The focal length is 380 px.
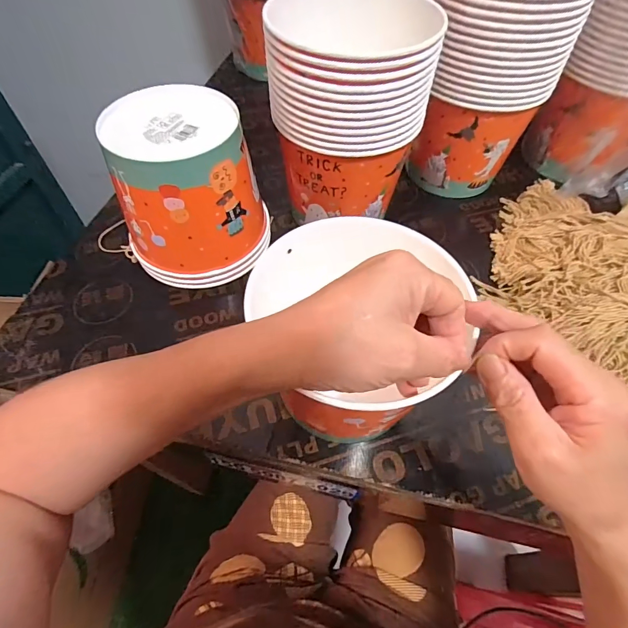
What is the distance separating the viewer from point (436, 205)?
0.54m

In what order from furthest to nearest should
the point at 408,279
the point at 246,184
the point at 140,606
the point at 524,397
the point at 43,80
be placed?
the point at 43,80 → the point at 140,606 → the point at 246,184 → the point at 524,397 → the point at 408,279

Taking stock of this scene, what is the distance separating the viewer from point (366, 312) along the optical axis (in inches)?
7.07

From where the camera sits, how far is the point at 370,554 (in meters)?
0.51

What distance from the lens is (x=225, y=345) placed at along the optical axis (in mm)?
181

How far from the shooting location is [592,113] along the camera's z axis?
1.544 feet

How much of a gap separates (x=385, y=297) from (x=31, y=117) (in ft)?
5.05

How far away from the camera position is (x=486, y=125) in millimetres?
445

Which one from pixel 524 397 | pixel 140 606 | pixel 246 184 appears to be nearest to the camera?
pixel 524 397

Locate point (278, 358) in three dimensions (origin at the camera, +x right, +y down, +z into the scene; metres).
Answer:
(-0.017, 0.021, 0.179)

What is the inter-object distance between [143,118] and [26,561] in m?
0.37

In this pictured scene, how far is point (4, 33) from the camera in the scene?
1.06m

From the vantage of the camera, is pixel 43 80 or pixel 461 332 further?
pixel 43 80

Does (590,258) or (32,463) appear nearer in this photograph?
(32,463)

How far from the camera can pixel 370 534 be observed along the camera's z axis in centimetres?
53.4

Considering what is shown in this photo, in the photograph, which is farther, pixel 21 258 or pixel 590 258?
pixel 21 258

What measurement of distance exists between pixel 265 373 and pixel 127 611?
39.44 inches

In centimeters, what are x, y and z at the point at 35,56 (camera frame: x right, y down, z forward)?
(-81.9, -75.9, 112.0)

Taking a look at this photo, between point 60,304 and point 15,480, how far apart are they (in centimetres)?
26.1

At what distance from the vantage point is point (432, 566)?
1.571 ft

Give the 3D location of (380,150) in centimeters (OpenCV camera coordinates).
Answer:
(6.8, -16.8, 39.2)

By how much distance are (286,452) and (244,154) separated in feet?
0.96

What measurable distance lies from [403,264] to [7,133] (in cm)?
146.3
